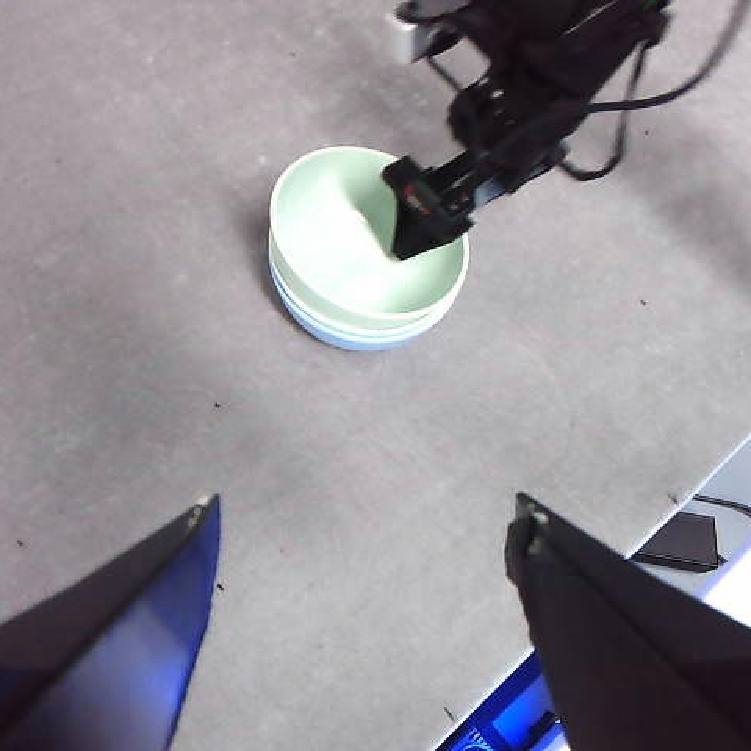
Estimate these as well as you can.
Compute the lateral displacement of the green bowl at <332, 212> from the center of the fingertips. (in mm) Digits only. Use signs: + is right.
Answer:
-25
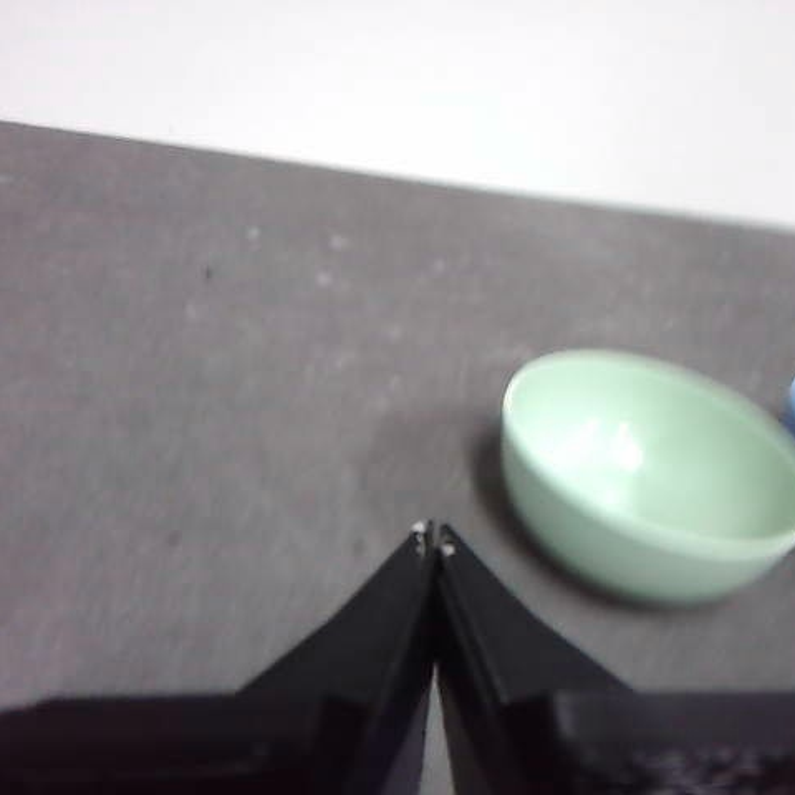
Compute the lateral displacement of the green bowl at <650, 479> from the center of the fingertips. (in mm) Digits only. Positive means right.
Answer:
108
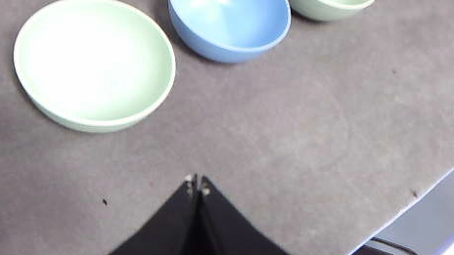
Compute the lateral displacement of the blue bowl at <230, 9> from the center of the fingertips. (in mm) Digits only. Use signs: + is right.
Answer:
39
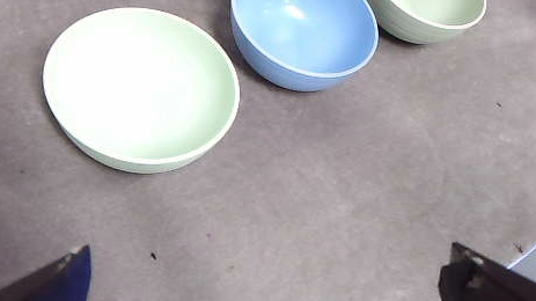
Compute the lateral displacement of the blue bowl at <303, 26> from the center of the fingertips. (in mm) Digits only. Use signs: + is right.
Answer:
33
